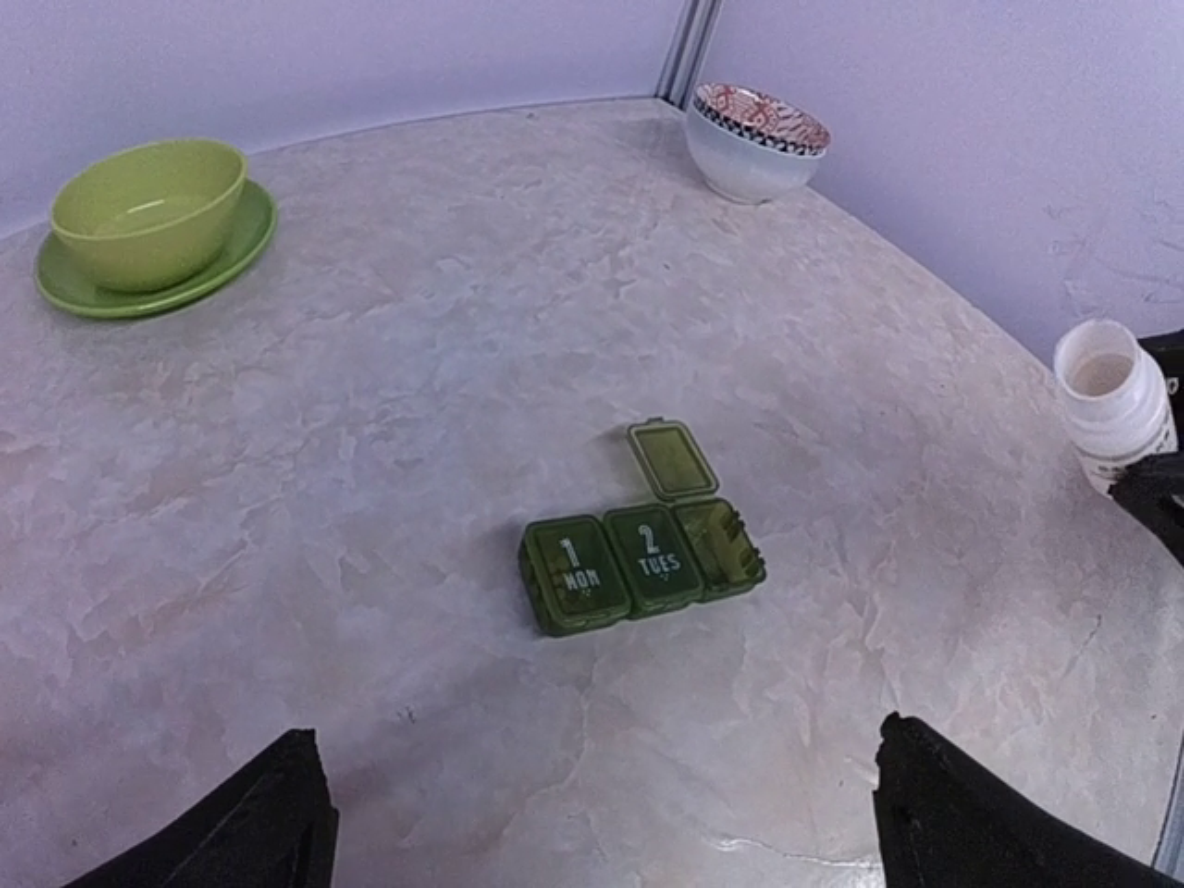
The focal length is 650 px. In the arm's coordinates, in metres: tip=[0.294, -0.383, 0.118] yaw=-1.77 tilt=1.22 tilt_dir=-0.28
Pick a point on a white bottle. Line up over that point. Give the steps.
White bottle: pixel (1112, 389)
Going straight down, the gripper lands at: (519, 854)
Gap right in the image ~ 0.124 m
Gap up in the image ~ 0.071 m
Image right, in the arm's axes = (cos(yaw), sin(yaw)) = (cos(-1.77), sin(-1.77)) = (-0.198, -0.980)
Image up, in the arm's axes = (-sin(yaw), cos(yaw)) = (0.980, -0.198)
Move = gap right * image right + gap up * image up = 0.124 * (-0.198, -0.980) + 0.071 * (0.980, -0.198) = (0.045, -0.136) m
Target = tip + move = (0.294, -0.383) + (0.045, -0.136) = (0.339, -0.519) m
Length of the move = sqrt(0.045**2 + (-0.136)**2) = 0.143 m
Lined up before moving (within 0.02 m)? 0.143 >= 0.02, so no
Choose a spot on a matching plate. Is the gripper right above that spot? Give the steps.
Matching plate: pixel (63, 285)
Going straight down, the gripper lands at: (519, 854)
Gap right in the image ~ -0.275 m
Gap up in the image ~ 0.222 m
Image right, in the arm's axes = (cos(yaw), sin(yaw)) = (cos(-1.77), sin(-1.77)) = (-0.198, -0.980)
Image up, in the arm's axes = (-sin(yaw), cos(yaw)) = (0.980, -0.198)
Move = gap right * image right + gap up * image up = -0.275 * (-0.198, -0.980) + 0.222 * (0.980, -0.198) = (0.272, 0.226) m
Target = tip + move = (0.294, -0.383) + (0.272, 0.226) = (0.566, -0.157) m
Length of the move = sqrt(0.272**2 + 0.226**2) = 0.354 m
Lined up (within 0.02 m)? 0.354 >= 0.02, so no
